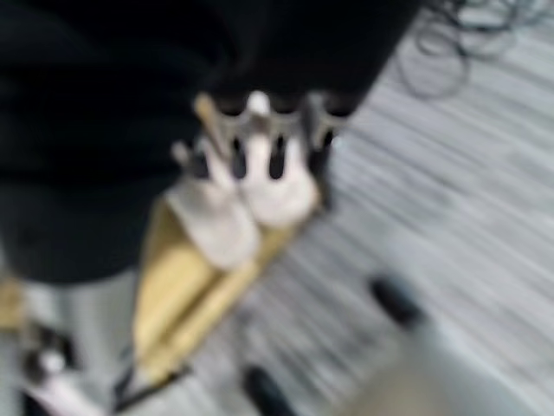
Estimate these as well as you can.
Seen from the camera, of pixel x=39, y=159 and pixel x=351, y=27 the further one is pixel x=39, y=159.
Seen from the camera, of pixel x=457, y=328 and pixel x=43, y=241 the further one is pixel x=457, y=328.
Seen from the camera, of pixel x=386, y=39 and pixel x=125, y=296 the further one is pixel x=125, y=296.
The depth of pixel x=285, y=255 is 0.702 meters.
From pixel x=285, y=255 to pixel x=386, y=39 it is 0.641 meters.
